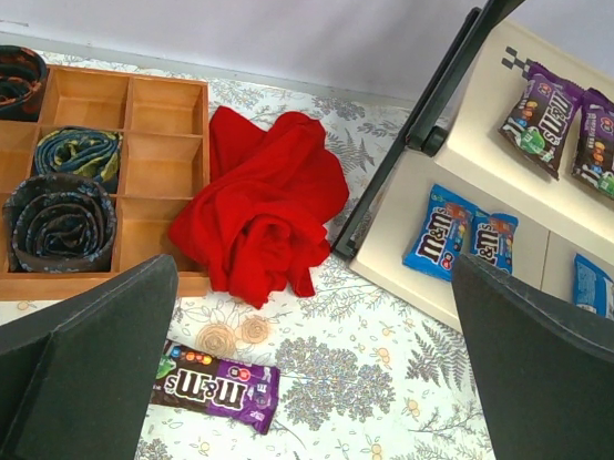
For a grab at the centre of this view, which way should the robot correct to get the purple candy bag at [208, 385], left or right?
Left
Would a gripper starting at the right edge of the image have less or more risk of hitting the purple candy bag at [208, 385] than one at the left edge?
Less
